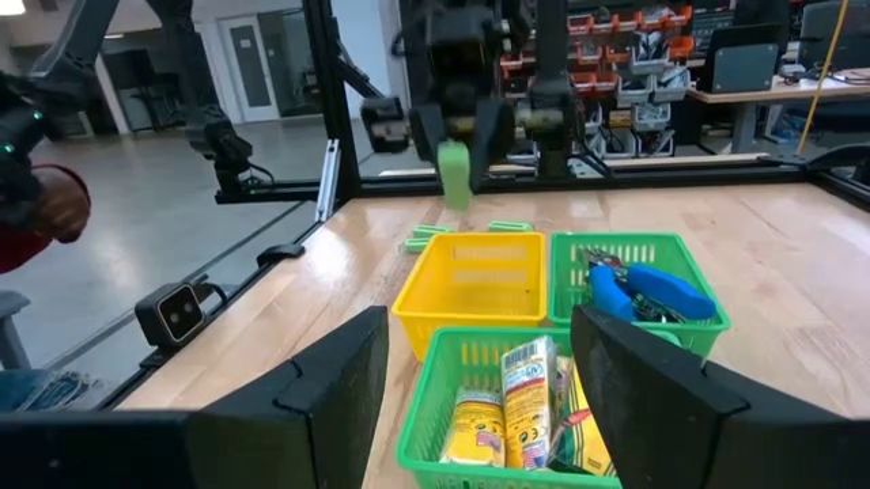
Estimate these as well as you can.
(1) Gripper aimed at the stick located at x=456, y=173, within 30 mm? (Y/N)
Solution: Y
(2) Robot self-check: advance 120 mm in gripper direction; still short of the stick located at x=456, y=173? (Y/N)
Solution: Y
